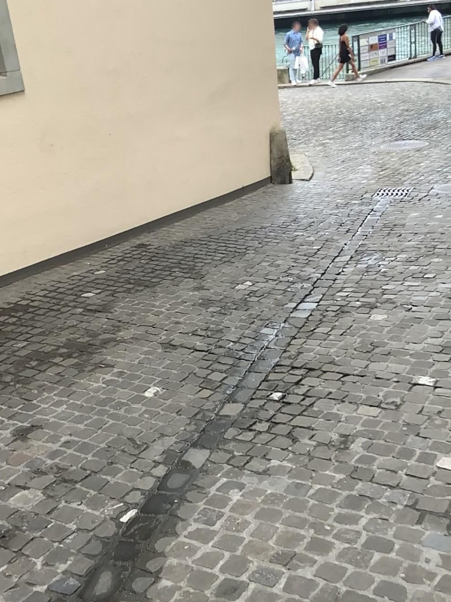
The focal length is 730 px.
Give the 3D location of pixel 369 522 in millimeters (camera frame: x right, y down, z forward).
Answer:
(503, 776, 2555)

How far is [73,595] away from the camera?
2334 mm

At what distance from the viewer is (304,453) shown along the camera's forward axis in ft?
10.1

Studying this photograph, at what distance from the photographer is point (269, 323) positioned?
4.61 meters

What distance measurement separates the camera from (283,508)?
2.69 metres

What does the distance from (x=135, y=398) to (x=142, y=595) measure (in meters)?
1.51

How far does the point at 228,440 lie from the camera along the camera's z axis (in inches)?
128

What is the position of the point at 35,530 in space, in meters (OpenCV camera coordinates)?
(-0.71, 0.85, 2.69)

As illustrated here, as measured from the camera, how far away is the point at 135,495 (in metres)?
2.87

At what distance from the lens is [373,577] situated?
228 centimetres

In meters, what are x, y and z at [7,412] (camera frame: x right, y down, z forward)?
(-1.10, 0.57, 3.67)

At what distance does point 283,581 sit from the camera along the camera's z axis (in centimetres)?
230

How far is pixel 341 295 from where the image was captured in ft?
16.2

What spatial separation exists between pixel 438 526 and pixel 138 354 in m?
2.24
